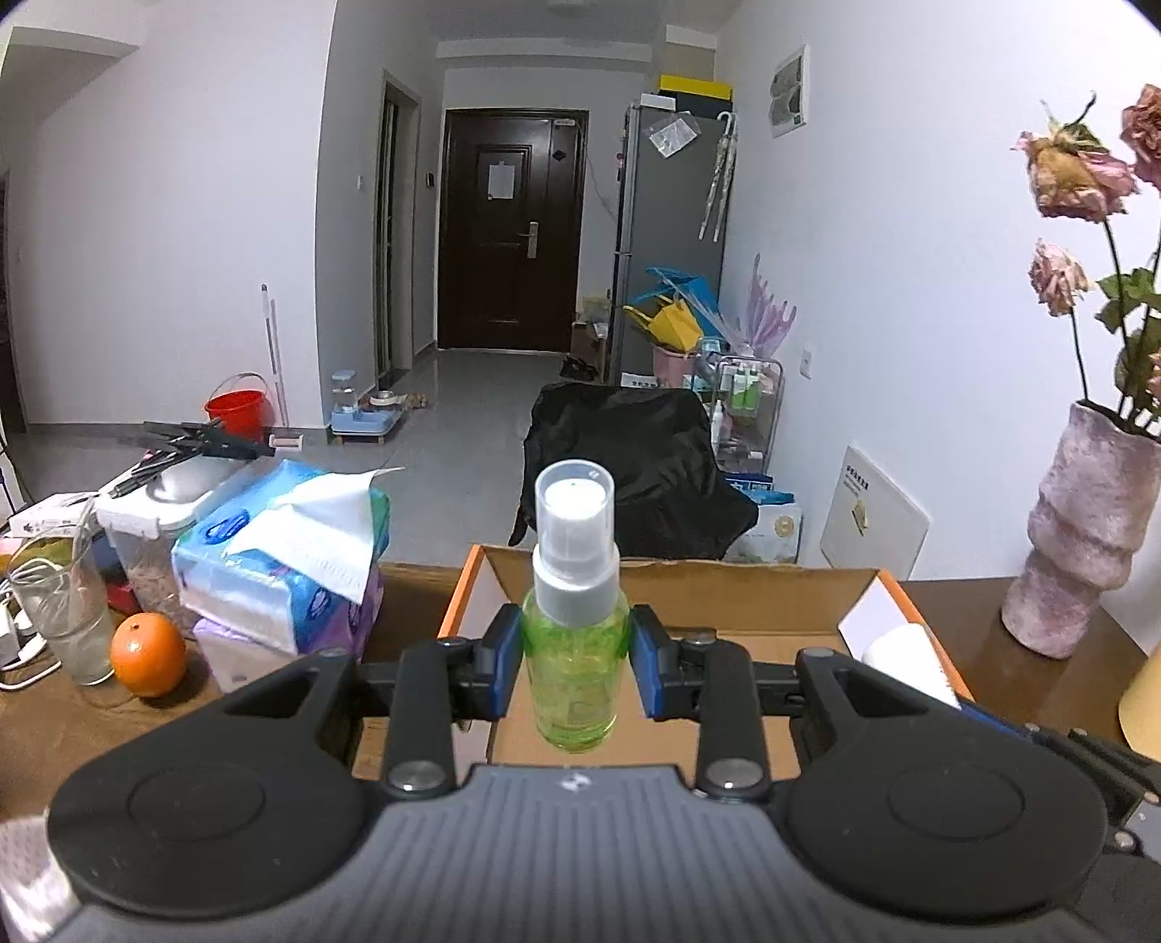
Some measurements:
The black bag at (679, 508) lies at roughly 54.2 in from the camera.
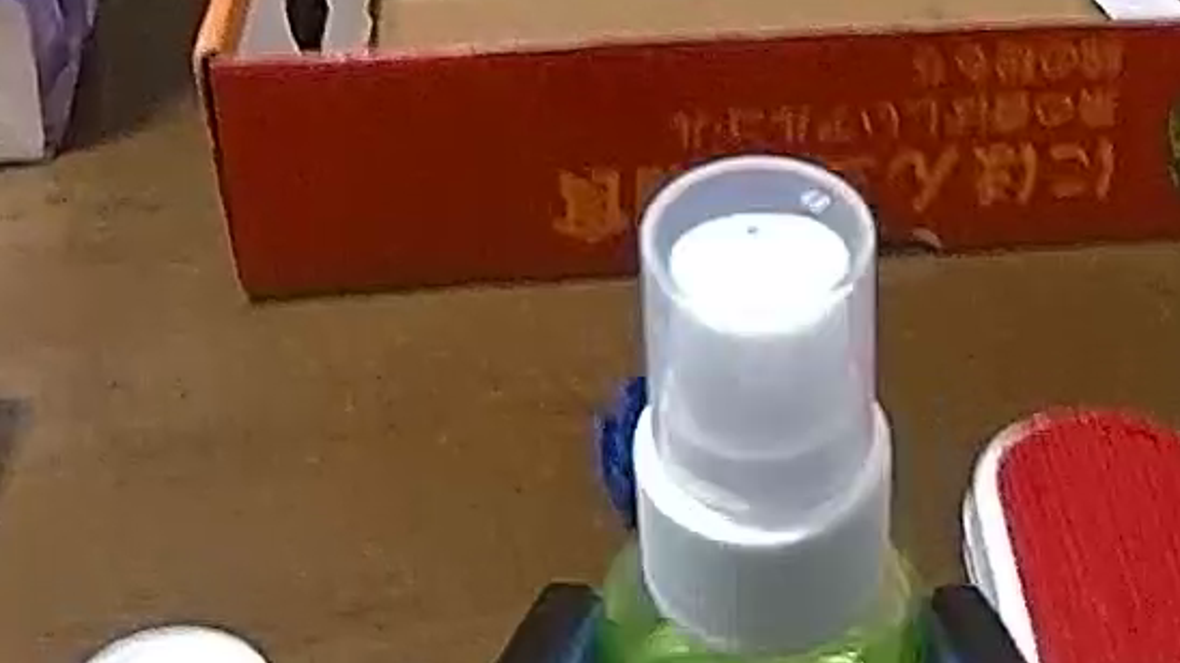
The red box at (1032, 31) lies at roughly 16.4 in from the camera.
